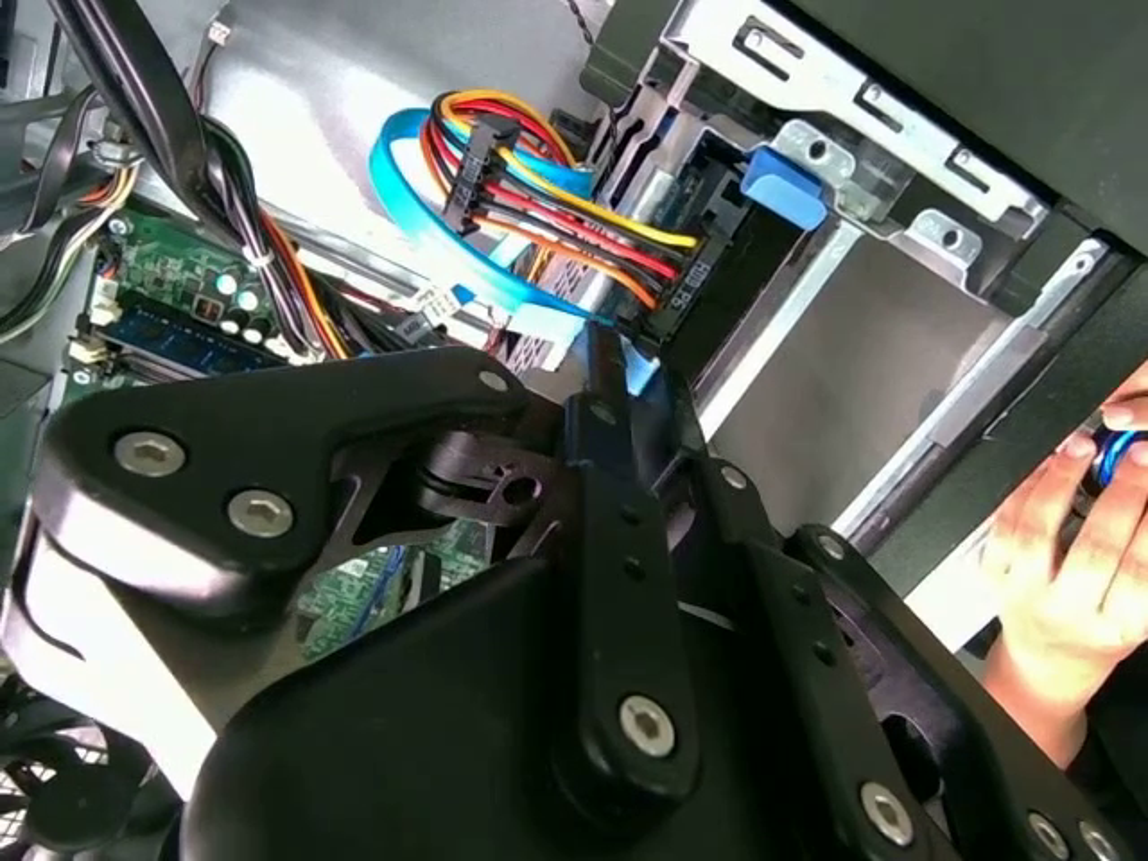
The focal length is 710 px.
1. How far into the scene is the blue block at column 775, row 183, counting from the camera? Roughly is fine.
0.13m.
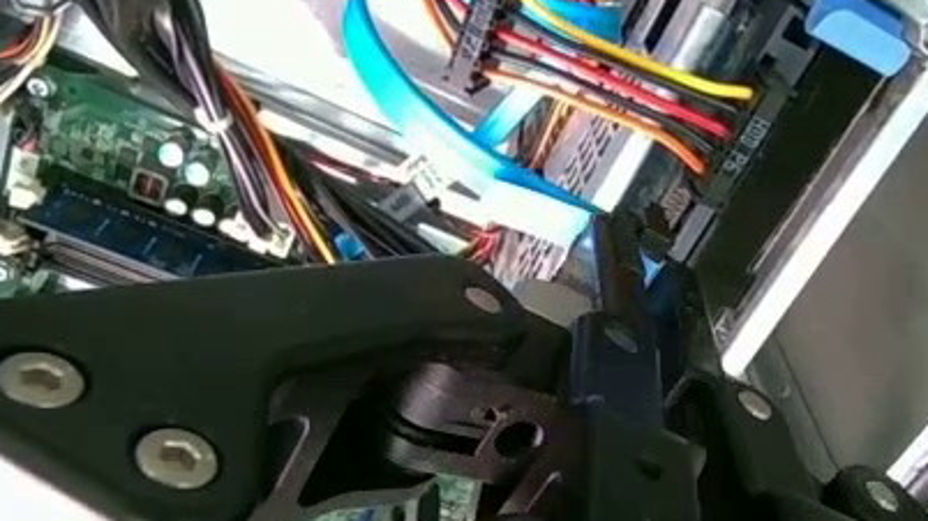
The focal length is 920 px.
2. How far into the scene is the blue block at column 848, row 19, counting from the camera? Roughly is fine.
0.14m.
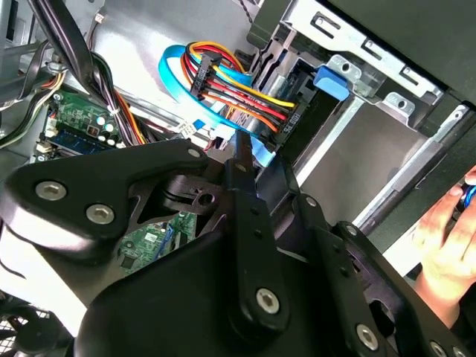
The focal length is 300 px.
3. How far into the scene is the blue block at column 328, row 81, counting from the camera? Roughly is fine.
0.13m.
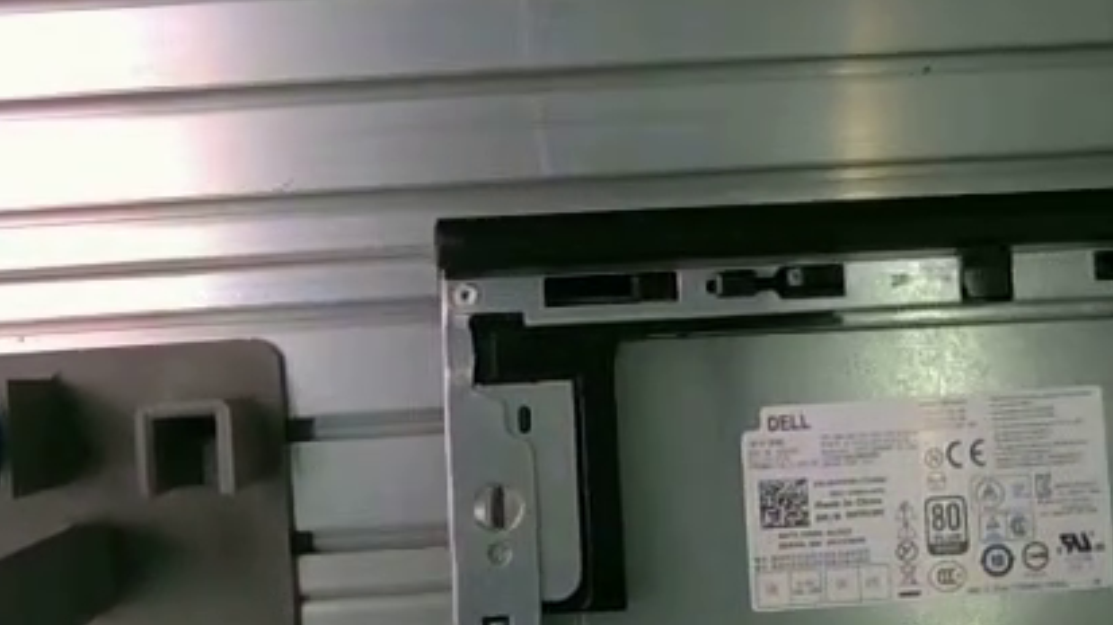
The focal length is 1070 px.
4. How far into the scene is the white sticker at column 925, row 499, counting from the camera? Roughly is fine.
0.22m.
